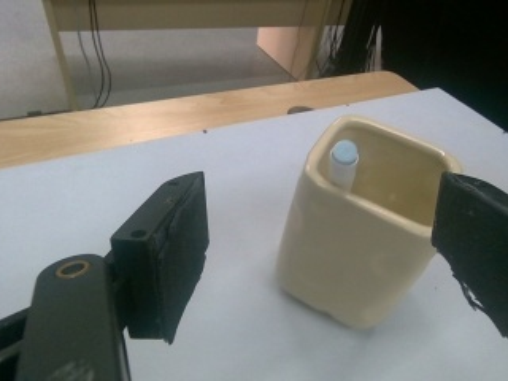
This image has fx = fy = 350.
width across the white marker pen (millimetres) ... 11
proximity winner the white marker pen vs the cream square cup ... white marker pen
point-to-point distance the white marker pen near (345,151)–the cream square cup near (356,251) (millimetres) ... 61
